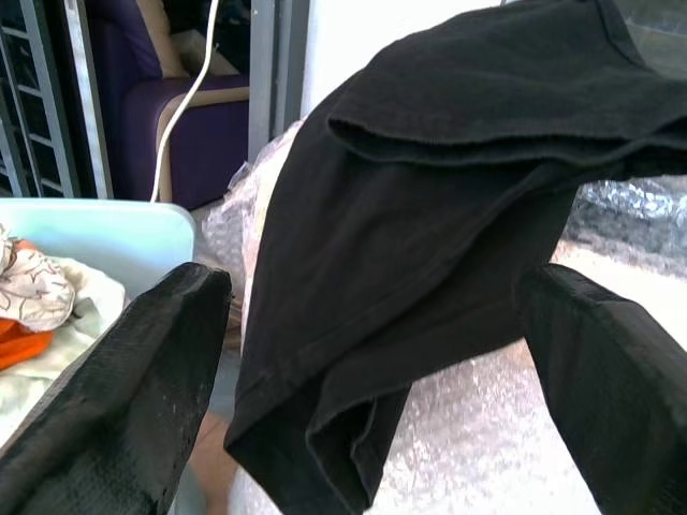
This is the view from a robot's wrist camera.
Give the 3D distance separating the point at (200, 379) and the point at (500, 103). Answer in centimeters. 14.7
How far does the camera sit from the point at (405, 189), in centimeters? 16.9
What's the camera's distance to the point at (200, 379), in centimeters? 8.2
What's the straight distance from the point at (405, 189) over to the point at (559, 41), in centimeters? 11.7
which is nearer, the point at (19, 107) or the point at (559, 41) point at (559, 41)
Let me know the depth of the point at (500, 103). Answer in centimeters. 16.7
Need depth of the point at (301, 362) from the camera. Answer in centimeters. 16.8
